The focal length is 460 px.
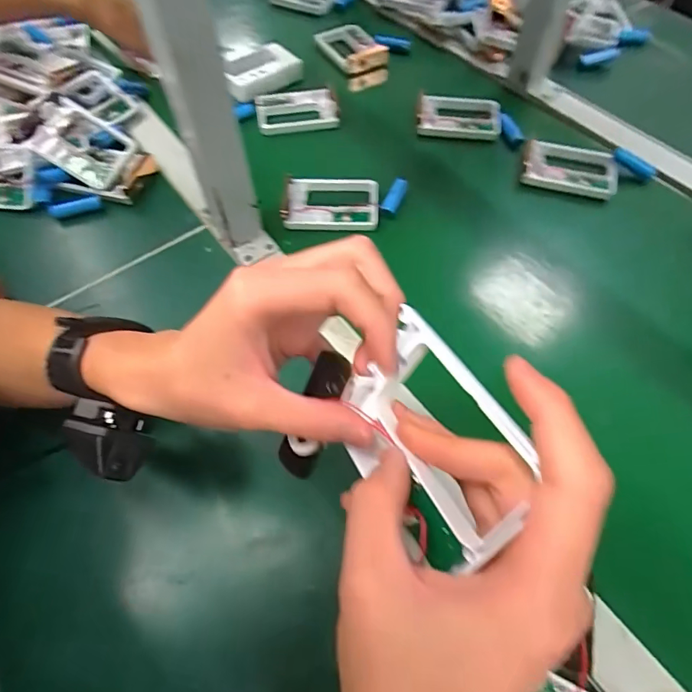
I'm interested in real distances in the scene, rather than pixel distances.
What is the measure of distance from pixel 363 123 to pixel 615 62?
0.389 meters

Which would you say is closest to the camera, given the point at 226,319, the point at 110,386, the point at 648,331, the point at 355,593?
the point at 355,593

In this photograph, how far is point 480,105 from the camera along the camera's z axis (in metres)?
0.586

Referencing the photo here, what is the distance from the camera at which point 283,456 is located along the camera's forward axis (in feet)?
0.739

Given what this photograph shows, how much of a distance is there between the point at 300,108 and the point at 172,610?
1.841 feet

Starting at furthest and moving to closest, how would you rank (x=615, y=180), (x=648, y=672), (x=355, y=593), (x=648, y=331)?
1. (x=615, y=180)
2. (x=648, y=331)
3. (x=648, y=672)
4. (x=355, y=593)

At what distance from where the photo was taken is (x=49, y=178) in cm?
50.1

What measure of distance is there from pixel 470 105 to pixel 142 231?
0.431 meters

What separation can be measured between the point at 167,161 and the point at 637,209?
0.554 meters

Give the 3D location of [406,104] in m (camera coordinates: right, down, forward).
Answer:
(0.083, -0.332, 0.636)

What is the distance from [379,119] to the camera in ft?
2.079

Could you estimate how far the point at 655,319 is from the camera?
0.451 meters

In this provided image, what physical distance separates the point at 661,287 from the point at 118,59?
758mm

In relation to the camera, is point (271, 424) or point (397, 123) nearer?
point (271, 424)

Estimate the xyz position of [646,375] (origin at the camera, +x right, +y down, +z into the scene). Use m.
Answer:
(0.291, 0.029, 0.448)

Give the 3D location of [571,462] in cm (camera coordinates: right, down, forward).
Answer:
(6.3, 3.2, 12.8)

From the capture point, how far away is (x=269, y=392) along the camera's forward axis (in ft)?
0.651

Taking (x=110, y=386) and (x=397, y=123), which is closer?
(x=110, y=386)

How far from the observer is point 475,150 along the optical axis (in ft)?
1.911

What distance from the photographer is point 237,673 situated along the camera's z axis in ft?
0.977

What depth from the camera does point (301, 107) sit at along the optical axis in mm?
592

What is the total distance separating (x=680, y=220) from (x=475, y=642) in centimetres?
51.6

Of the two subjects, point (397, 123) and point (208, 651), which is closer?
point (208, 651)
